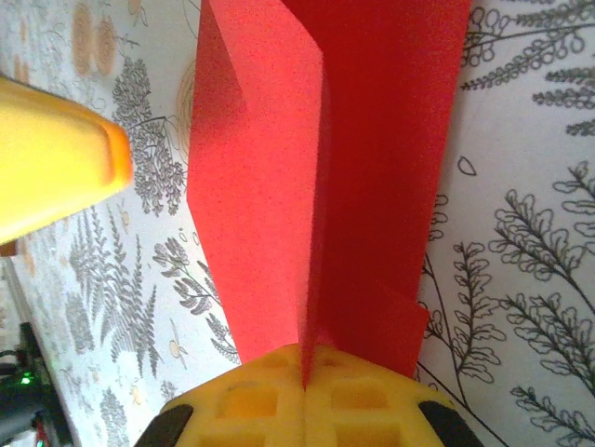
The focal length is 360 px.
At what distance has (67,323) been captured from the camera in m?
0.310

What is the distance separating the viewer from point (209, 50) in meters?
0.119

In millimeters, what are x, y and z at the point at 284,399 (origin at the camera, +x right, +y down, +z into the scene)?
(-3, 32, 65)

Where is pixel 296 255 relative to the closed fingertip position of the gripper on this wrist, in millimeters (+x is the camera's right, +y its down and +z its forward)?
(-2, -27, 5)

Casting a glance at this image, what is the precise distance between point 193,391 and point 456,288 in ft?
0.177

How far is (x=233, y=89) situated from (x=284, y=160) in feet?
0.108

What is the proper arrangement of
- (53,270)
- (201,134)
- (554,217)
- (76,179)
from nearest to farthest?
(554,217)
(76,179)
(201,134)
(53,270)

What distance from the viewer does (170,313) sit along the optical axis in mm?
162

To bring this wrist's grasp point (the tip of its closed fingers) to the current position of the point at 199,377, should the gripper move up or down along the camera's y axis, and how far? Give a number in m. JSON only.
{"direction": "down", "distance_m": 0.028}

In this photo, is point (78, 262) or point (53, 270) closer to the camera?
point (78, 262)

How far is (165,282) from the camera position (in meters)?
0.164

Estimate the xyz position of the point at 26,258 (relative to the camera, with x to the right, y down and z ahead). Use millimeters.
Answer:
(-326, 42, 427)

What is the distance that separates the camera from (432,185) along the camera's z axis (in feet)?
0.232

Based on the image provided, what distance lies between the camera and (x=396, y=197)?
0.075 meters

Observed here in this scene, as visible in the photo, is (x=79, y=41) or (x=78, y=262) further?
(x=78, y=262)

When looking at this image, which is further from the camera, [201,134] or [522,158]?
[201,134]

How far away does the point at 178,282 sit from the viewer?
6.06 inches

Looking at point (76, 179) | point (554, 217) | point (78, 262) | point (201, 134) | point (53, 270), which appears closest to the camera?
point (554, 217)

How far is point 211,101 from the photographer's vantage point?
121 mm

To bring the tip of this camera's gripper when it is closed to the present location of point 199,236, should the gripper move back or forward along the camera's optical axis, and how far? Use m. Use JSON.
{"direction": "forward", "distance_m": 0.039}

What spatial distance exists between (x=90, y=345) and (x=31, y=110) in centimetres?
24.2

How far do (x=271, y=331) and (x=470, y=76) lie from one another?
0.281 feet

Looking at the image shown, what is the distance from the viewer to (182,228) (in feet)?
0.481

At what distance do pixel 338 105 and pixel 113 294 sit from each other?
0.192 metres

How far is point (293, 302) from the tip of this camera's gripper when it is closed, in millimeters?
17

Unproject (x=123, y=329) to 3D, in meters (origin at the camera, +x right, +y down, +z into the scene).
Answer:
(-0.103, 0.061, 0.209)
